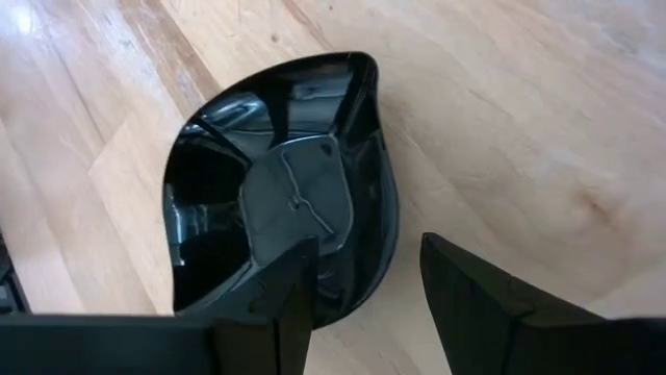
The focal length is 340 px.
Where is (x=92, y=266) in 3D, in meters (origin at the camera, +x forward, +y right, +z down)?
(0.189, -0.136, 0.043)

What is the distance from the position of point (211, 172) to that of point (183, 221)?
0.87 inches

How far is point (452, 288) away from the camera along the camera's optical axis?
0.266ft

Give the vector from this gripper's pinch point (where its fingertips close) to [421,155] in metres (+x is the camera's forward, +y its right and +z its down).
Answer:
(0.009, 0.020, -0.030)

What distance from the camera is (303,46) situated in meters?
0.137

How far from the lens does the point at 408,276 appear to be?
11.9cm

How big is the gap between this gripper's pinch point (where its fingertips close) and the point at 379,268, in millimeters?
10

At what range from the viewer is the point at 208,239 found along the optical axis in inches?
5.10

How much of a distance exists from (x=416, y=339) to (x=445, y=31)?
0.352ft

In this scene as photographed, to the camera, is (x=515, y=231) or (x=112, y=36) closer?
(x=515, y=231)

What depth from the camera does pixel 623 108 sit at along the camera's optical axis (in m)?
0.098

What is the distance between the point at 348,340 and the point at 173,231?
7.9cm

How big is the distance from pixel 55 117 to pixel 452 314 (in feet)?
0.791

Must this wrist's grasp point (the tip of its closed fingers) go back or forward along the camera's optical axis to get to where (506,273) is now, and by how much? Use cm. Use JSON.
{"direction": "back", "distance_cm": 3.4}

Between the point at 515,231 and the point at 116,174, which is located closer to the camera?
the point at 515,231

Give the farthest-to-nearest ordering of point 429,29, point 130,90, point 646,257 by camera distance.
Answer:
point 130,90 → point 429,29 → point 646,257

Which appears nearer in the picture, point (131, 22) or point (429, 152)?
point (429, 152)

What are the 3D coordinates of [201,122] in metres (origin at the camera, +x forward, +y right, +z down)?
(0.128, -0.050, -0.025)

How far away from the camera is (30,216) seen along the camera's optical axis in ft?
0.690

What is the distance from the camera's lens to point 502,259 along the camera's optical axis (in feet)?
0.352

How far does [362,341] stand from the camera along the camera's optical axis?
0.413 feet

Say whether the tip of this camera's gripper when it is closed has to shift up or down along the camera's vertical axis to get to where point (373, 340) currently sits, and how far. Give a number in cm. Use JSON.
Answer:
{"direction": "down", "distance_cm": 3.7}

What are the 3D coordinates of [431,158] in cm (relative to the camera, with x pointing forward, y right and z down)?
(11.7, 3.4, -1.0)

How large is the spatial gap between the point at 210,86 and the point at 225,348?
14.1cm

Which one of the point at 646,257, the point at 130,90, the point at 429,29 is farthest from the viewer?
the point at 130,90

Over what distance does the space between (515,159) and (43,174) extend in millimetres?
256

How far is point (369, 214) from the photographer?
0.369ft
